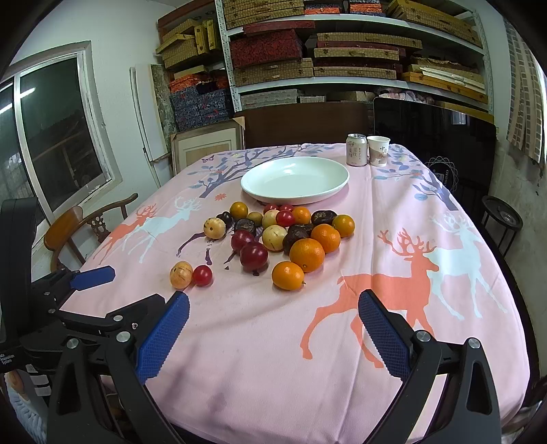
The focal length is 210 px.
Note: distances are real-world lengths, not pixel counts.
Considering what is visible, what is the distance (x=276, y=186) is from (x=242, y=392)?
17.34 inches

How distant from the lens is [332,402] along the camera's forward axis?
0.469 ft

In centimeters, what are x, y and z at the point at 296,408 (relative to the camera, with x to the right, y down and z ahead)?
(2.0, 16.3, 14.5)

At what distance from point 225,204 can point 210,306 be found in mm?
276

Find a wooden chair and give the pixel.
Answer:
[64, 229]

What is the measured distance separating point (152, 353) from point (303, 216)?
320mm

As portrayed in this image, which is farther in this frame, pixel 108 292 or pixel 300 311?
pixel 108 292

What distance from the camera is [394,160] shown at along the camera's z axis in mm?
573

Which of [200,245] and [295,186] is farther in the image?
[295,186]

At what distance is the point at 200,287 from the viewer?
0.956ft

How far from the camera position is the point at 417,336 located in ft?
0.208

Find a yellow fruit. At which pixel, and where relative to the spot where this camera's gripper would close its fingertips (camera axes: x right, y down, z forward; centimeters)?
(180, 274), offset (-13.4, 2.2, 14.4)

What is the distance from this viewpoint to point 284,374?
0.177 m

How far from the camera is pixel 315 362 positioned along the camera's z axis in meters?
0.184

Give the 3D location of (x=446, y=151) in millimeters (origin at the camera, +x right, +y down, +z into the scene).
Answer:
(1087, -516, 925)

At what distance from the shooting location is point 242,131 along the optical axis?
4.293 ft

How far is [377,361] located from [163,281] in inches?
12.87

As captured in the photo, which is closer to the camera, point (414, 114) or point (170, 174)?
point (414, 114)

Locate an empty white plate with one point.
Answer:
(253, 186)

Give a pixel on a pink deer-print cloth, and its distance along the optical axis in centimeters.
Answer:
(274, 359), 19.2 centimeters

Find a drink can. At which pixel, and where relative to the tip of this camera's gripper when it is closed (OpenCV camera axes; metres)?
(356, 149), offset (0.235, -0.277, 0.412)

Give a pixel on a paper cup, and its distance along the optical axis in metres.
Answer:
[378, 150], 0.524 metres

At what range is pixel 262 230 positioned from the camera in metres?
0.385
